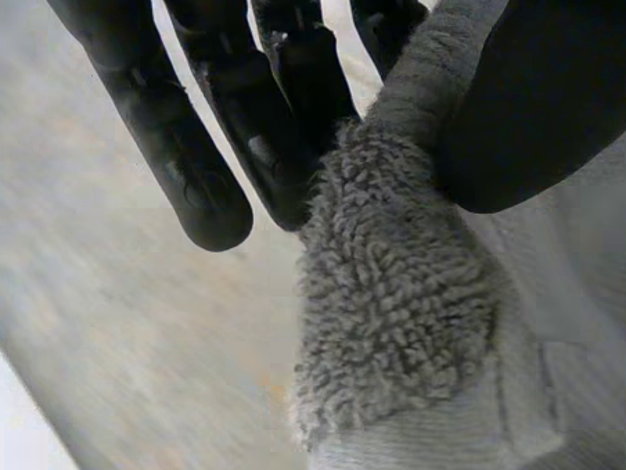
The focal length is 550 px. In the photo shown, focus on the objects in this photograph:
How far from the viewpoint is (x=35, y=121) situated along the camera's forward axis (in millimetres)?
889

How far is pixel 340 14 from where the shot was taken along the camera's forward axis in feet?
2.372

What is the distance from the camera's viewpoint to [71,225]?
0.782 metres

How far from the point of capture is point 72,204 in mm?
796

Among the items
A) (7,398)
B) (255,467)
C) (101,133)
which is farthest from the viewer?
(101,133)

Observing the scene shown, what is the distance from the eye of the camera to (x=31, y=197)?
832mm

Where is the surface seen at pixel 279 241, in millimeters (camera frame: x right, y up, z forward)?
(-39, -8, 649)

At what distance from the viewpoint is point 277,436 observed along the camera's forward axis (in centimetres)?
56.9

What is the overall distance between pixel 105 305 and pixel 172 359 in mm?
130

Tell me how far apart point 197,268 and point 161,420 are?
179 mm

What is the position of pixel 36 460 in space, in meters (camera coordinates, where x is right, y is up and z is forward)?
(-0.312, -0.257, 0.642)

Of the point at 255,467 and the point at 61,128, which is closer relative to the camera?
the point at 255,467

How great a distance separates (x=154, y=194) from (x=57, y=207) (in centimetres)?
16.3

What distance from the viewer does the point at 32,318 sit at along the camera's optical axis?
29.40 inches

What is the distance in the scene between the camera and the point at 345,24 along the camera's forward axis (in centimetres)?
71.8

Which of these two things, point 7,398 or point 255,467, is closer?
point 255,467

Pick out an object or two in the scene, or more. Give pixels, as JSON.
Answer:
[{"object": "towel", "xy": [395, 300]}]

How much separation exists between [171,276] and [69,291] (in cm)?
15.4
